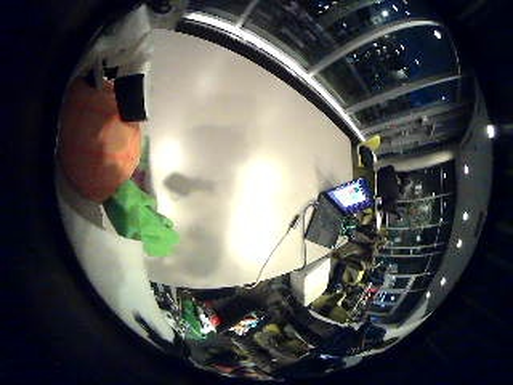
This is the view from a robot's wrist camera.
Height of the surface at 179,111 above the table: 0 mm.
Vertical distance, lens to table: 367 mm.
